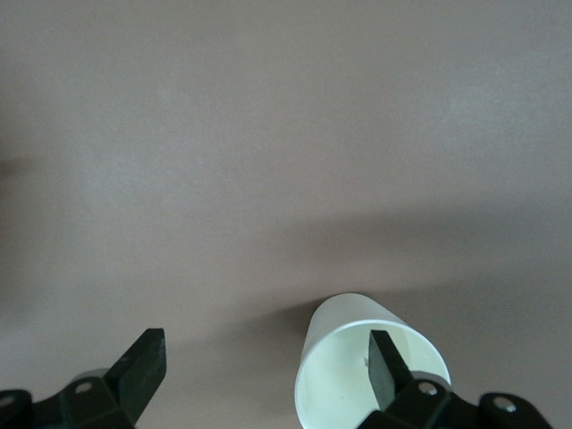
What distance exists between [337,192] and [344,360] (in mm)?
121

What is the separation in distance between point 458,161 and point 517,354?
0.479 feet

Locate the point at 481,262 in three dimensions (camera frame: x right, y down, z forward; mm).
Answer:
(137, 31, 245)

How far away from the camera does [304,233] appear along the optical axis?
24.6cm

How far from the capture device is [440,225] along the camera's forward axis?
0.800ft

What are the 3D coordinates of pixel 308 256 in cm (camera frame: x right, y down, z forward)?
(1.4, 2.7, 24.7)

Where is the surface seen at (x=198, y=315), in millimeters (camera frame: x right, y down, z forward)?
(-65, 70, 251)

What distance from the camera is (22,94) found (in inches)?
9.62

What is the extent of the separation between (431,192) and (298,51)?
0.135 m

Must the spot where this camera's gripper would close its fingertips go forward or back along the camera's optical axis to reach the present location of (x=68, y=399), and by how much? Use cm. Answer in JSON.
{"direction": "back", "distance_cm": 6.3}

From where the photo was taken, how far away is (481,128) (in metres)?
0.239

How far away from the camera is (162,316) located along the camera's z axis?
0.827 ft

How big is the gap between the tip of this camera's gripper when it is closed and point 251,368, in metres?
0.102

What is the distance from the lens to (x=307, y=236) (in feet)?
0.808

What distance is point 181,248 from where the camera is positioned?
249mm

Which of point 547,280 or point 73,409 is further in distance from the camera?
point 547,280

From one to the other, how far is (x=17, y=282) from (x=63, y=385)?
0.084 metres

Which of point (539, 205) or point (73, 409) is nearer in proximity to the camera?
point (73, 409)

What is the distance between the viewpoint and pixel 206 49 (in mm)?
240

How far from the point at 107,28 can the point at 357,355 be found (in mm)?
292

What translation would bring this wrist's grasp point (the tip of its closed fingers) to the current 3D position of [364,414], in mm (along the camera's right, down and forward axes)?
(54, 52, 37)

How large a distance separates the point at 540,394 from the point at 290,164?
0.246 metres

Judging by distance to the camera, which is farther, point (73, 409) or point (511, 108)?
point (511, 108)

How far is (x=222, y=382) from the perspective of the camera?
0.833ft

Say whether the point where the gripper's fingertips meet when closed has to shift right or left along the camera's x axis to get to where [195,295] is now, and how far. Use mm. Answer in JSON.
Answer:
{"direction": "left", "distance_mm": 57}
